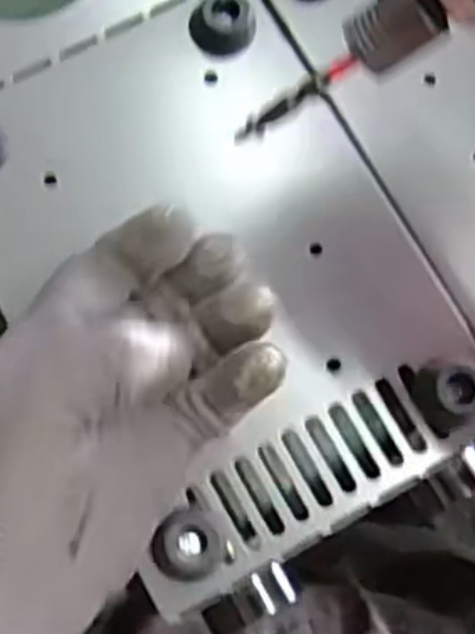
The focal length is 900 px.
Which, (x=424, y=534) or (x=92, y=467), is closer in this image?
(x=92, y=467)

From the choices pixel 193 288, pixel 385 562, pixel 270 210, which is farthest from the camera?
pixel 385 562

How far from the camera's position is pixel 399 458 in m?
0.332

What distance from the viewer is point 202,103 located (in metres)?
0.352

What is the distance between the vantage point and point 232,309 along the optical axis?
287mm

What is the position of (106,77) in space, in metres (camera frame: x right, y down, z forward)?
(-0.052, -0.094, 0.349)

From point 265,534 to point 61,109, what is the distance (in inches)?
6.96

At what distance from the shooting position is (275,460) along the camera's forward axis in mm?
326

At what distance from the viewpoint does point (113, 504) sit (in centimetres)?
26.4

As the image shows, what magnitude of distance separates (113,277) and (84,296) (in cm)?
1.8

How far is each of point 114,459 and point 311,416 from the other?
8.9 cm

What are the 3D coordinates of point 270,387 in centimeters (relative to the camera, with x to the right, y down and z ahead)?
(1.0, 2.1, 27.9)

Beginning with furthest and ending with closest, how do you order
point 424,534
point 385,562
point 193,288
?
point 424,534, point 385,562, point 193,288

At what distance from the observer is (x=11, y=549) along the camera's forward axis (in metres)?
0.230

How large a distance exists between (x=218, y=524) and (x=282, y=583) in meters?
0.034

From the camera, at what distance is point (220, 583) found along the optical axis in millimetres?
316

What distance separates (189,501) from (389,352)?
92 mm

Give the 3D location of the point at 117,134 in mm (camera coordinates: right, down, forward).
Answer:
(-46, -70, 342)

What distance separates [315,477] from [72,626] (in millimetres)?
109

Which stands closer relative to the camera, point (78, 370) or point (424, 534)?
point (78, 370)

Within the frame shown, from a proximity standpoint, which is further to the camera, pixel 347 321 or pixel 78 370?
pixel 347 321

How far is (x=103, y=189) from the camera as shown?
340mm

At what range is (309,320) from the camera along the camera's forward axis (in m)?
0.339
